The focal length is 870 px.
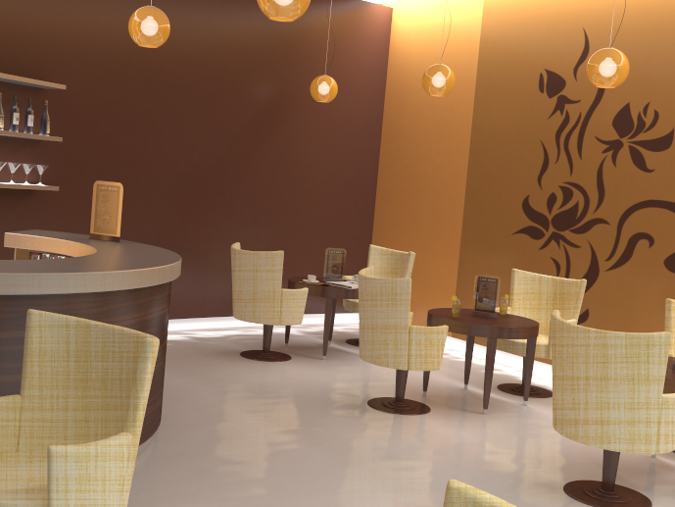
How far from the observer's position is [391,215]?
10.3m

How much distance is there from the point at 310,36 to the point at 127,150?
8.73ft

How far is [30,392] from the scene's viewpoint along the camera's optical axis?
3.47 meters

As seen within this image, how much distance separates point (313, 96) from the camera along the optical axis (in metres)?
9.21

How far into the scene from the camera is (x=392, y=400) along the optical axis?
21.9 ft

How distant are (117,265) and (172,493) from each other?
4.00 ft

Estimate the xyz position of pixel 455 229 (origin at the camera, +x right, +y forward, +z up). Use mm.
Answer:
(1270, 9459, 256)

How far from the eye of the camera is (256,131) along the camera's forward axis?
9413mm

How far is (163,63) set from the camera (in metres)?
8.49

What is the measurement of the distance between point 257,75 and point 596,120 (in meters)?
3.56

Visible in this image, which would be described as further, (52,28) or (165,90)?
(165,90)

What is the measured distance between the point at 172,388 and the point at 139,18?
2.71 m

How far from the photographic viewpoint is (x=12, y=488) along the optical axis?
304 cm

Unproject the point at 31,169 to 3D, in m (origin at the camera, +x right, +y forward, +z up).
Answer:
(-2.58, 7.23, 0.71)

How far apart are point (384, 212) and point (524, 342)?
3.52 meters

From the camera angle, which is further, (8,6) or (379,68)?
(379,68)

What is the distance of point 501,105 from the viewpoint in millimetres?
8952

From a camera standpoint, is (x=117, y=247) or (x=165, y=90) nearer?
(x=117, y=247)

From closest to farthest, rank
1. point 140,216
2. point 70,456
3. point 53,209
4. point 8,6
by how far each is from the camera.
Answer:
1. point 70,456
2. point 8,6
3. point 53,209
4. point 140,216

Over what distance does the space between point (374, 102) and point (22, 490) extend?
798 centimetres

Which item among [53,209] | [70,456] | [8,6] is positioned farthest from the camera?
[53,209]

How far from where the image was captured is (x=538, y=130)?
8.56 meters

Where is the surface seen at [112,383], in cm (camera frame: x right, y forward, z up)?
(-90, 344, -52)
